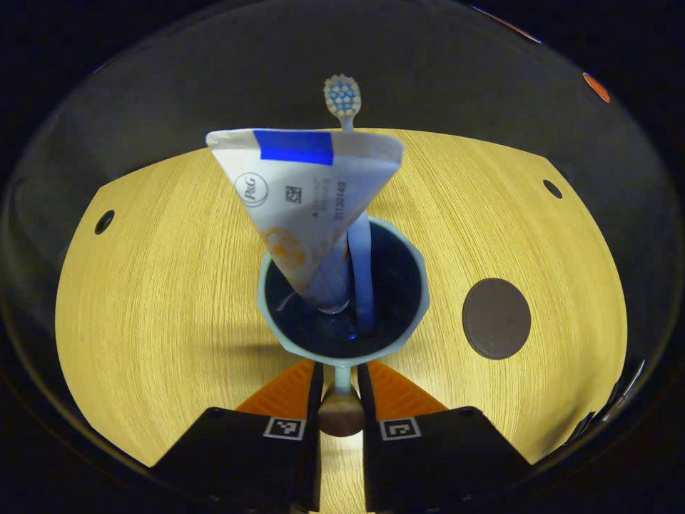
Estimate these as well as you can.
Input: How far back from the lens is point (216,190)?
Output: 286mm
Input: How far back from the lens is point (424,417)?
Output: 61mm
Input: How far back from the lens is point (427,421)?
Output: 58mm
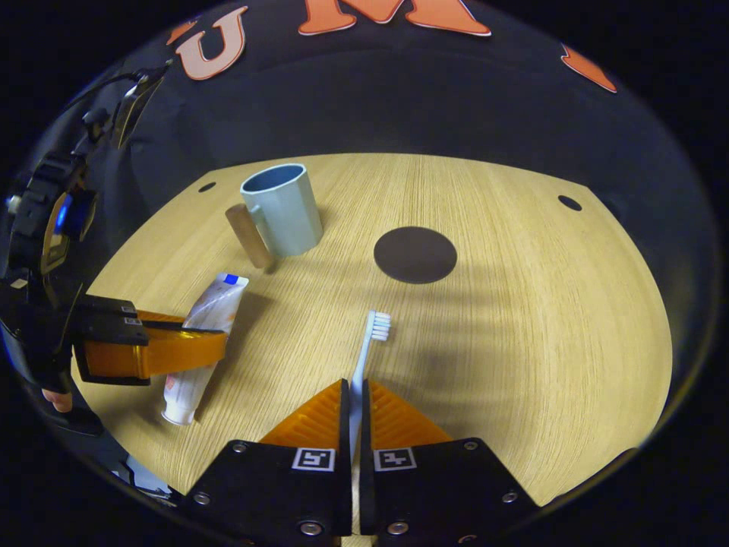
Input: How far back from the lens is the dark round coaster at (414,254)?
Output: 257mm
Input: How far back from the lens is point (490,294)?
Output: 214mm
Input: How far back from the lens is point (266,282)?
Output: 252mm
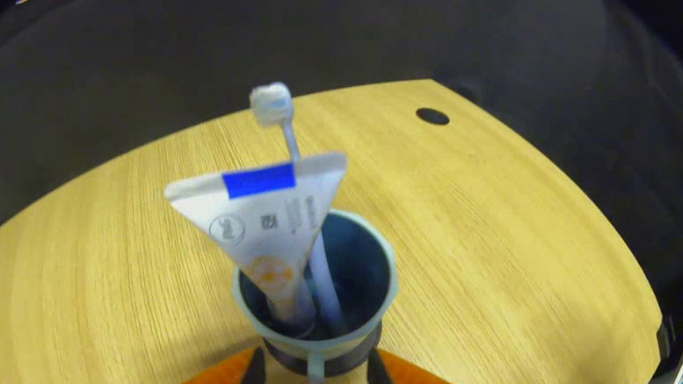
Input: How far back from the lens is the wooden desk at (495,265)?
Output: 270mm
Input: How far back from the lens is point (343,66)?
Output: 401mm
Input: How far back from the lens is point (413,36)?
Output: 394mm
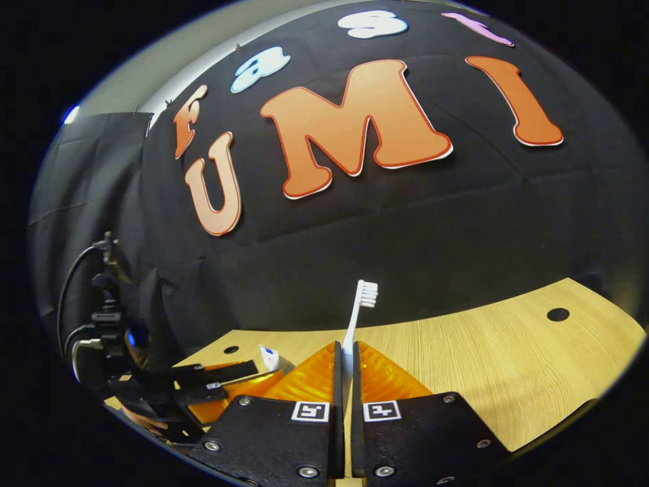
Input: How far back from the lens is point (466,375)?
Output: 214mm
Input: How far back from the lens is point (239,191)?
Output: 537mm
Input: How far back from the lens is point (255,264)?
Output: 589mm
